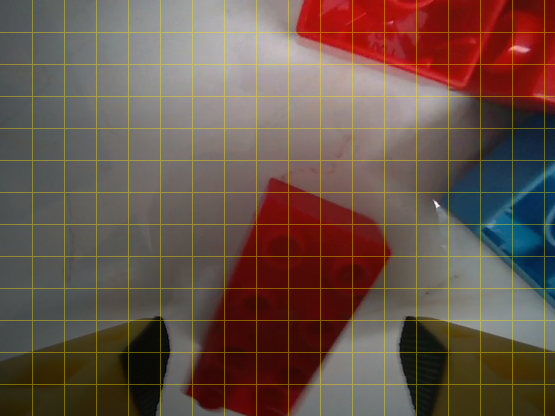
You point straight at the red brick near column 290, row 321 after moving 0.2 cm right and 1.0 cm up.
